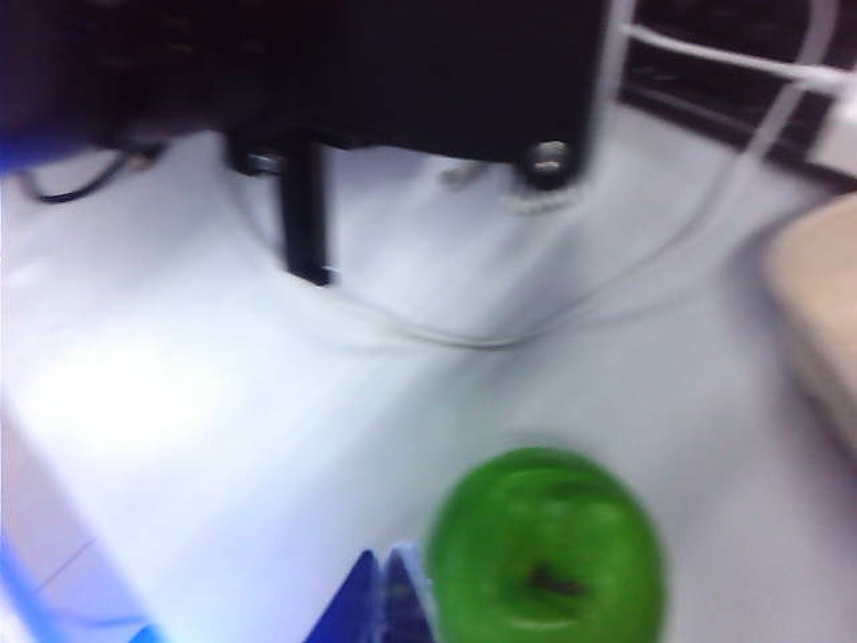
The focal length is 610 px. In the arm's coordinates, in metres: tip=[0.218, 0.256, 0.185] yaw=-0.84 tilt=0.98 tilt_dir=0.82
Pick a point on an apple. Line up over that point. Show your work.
Apple: at (542, 552)
Where the gripper would land: (451, 577)
Offset right in the image ≈ 0.028 m
Offset up in the image ≈ 0.007 m
Image right, in the arm's axes = (cos(yaw), sin(yaw)) = (cos(-0.84), sin(-0.84)) = (0.667, -0.745)
Image up, in the arm's axes = (-sin(yaw), cos(yaw)) = (0.745, 0.667)
Move = offset right × image right + offset up × image up = 0.028 × (0.667, -0.745) + 0.007 × (0.745, 0.667) = (0.024, -0.016) m
Goal = tip + move = (0.218, 0.256) + (0.024, -0.016) = (0.242, 0.240) m
Length of the move = √(0.024² + (-0.016)²) = 0.029 m
Lined up before the move (within 0.02 m)? 0.029 ≥ 0.02, so no
